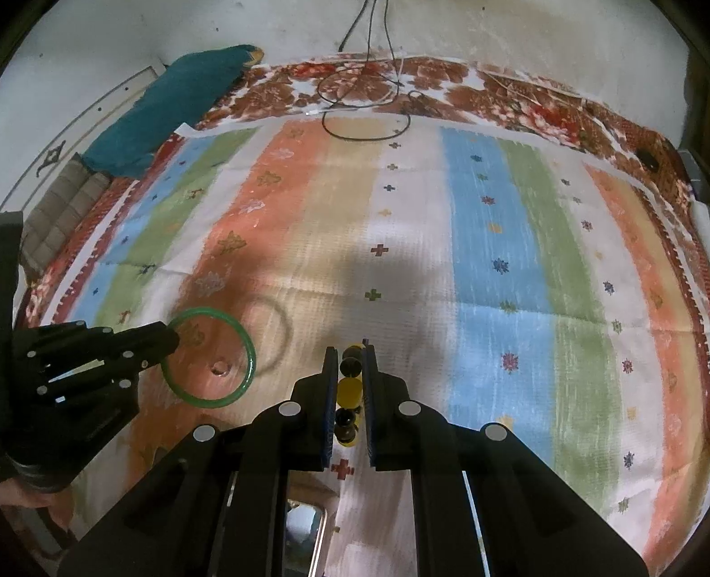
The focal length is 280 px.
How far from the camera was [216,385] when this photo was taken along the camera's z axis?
23.8cm

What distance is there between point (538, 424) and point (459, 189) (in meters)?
0.317

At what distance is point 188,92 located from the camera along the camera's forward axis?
1.784 feet

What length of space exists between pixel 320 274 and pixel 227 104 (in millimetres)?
690

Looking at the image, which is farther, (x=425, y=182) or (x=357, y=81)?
(x=357, y=81)

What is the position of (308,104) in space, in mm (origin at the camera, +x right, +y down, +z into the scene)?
(-110, -440, 550)

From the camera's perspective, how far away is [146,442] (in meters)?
0.196

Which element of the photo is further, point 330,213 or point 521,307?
point 330,213

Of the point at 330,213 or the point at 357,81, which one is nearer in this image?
the point at 330,213

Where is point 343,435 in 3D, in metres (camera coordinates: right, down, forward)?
(-0.005, 0.067, 0.114)

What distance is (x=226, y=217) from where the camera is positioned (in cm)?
36.2

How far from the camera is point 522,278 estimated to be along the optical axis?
0.277m

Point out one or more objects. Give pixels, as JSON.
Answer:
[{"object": "box", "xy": [305, 527]}]

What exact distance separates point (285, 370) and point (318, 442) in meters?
0.190

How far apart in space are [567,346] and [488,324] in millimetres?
103

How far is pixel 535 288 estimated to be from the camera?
0.268 metres

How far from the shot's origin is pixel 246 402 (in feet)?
0.759

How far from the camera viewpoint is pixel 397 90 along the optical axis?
0.549 m
